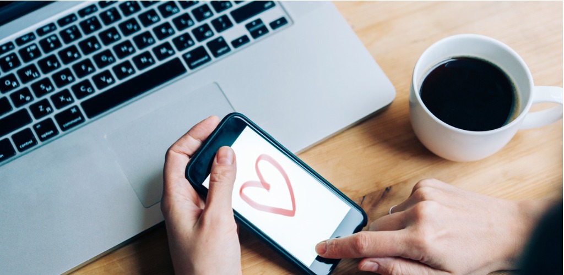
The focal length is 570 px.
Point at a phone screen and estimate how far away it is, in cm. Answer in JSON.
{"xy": [283, 197], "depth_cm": 41.1}
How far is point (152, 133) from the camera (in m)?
0.434
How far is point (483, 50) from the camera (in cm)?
41.2
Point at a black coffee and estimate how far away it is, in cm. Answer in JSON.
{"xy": [470, 94], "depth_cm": 41.2}
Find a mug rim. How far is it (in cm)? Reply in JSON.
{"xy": [489, 40], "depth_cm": 40.4}
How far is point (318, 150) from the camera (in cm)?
44.5
